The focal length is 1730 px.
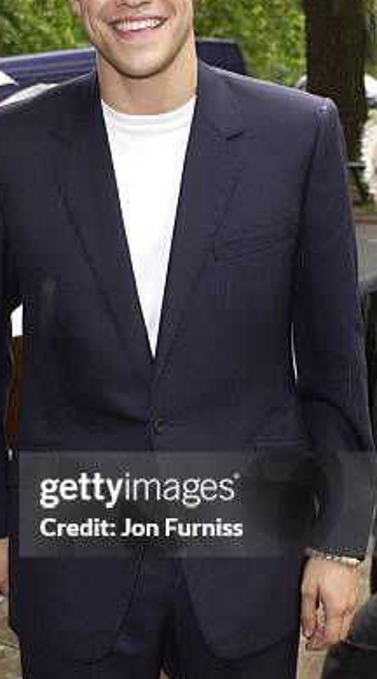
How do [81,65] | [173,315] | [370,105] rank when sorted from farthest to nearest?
1. [370,105]
2. [81,65]
3. [173,315]

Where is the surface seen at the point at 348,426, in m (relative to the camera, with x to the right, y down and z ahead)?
(0.28, 0.15, 3.01)

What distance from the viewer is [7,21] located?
108ft

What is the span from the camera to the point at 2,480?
3.03 meters

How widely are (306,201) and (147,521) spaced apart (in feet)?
1.99

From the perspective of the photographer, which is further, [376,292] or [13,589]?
[376,292]

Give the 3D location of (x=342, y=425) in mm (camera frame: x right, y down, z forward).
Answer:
(267, 148, 3006)

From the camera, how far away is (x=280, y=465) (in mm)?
2995

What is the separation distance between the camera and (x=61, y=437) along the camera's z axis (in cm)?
293

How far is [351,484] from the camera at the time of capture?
2.99m

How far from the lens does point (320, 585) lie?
9.82 feet

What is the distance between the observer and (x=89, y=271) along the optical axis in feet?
9.49

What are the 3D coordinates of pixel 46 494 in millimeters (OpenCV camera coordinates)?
(-245, 268, 2987)

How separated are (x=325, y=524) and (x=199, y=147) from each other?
0.69 meters

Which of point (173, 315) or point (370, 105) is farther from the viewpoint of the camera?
point (370, 105)

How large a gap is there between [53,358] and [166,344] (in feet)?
0.66

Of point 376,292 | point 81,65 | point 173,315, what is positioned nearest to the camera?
point 173,315

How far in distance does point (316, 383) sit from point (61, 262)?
49cm

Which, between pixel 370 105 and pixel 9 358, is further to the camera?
pixel 370 105

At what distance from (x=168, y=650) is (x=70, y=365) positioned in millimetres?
524

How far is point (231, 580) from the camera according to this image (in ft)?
9.64

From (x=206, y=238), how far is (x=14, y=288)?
1.20 ft

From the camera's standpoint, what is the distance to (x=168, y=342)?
2.87 m
